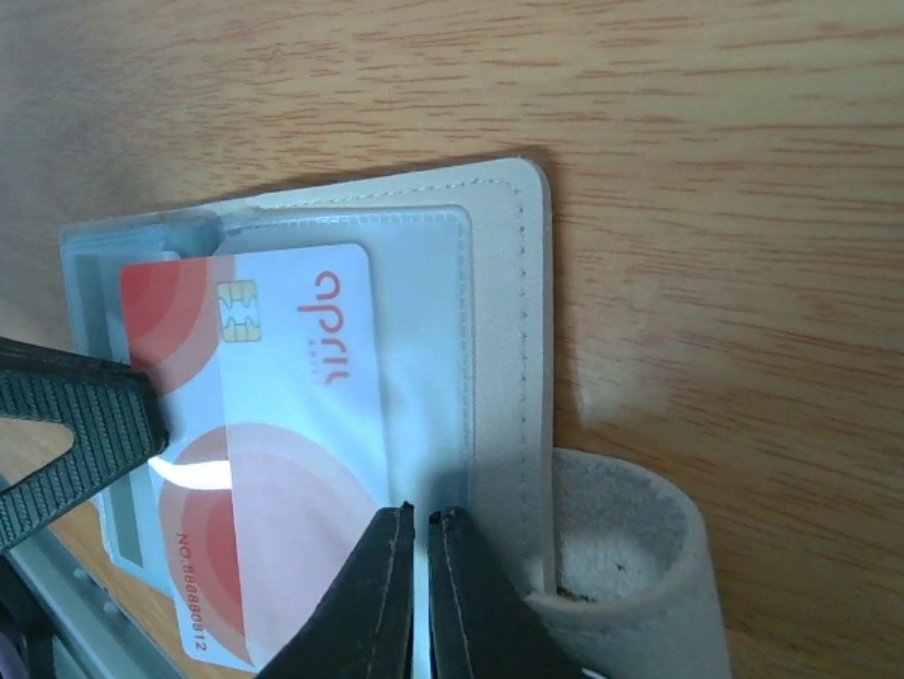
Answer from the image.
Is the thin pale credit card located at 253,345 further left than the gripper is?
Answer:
Yes
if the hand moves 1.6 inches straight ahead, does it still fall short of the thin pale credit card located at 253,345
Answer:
No
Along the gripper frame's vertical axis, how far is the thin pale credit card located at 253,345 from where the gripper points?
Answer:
Up 0.9 inches
